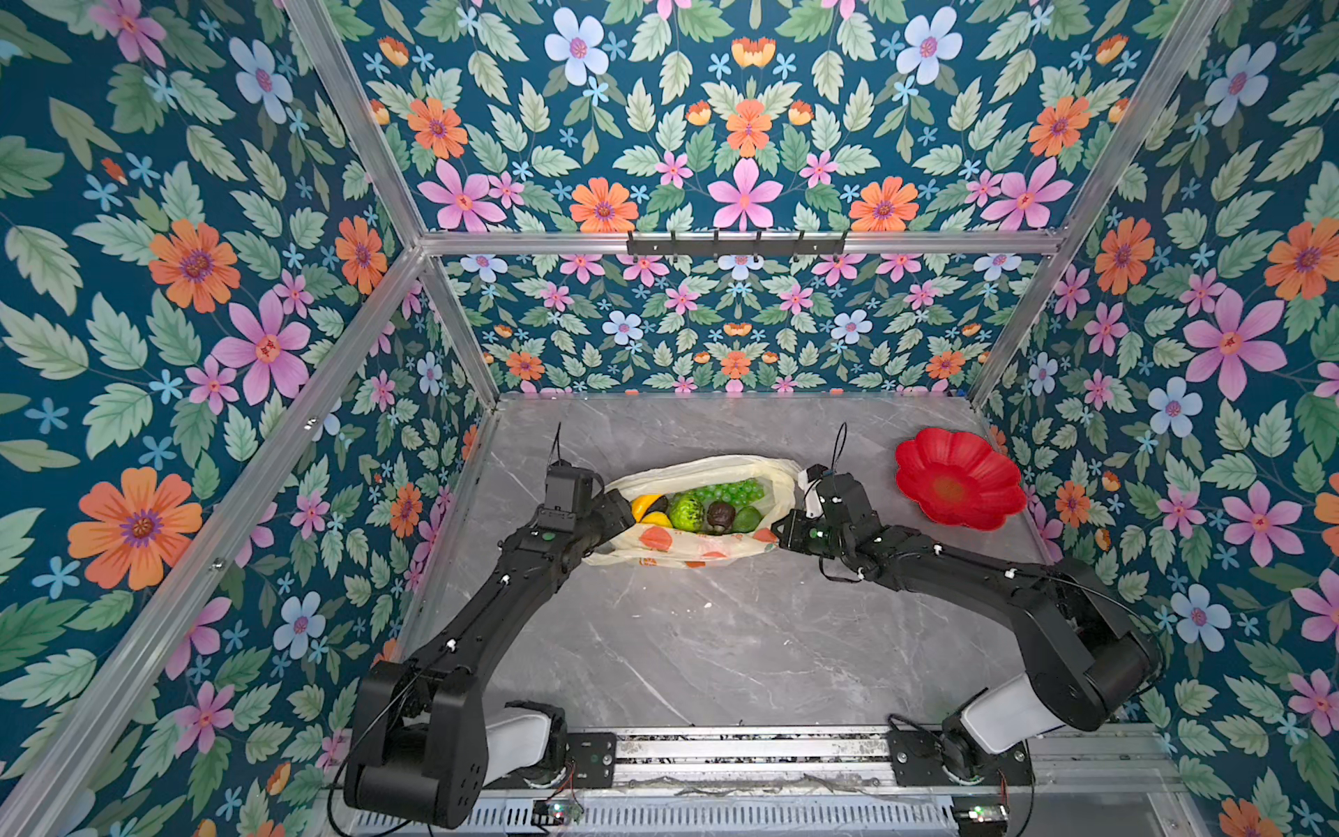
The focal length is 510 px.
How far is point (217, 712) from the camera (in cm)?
59.0
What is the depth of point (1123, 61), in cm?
75.0
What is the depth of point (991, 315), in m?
1.100
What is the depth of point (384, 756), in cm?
42.2
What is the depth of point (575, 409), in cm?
121.9
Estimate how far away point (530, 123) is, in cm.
80.5
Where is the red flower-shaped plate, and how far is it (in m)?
(959, 478), 1.087 m
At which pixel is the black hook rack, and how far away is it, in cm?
(801, 247), 93.5 cm
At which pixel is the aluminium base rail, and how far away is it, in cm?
(826, 783), 73.7 cm
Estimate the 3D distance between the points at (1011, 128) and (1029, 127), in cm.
2.7
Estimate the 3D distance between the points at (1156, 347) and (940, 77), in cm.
52.3
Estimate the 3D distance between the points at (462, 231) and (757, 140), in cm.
55.4
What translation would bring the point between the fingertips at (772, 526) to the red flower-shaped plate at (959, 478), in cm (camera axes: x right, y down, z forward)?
41.9, -7.2, 17.6
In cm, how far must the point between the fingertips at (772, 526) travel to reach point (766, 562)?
9.6
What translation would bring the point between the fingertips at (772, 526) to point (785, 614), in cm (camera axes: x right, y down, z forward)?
2.2, 15.4, -0.9
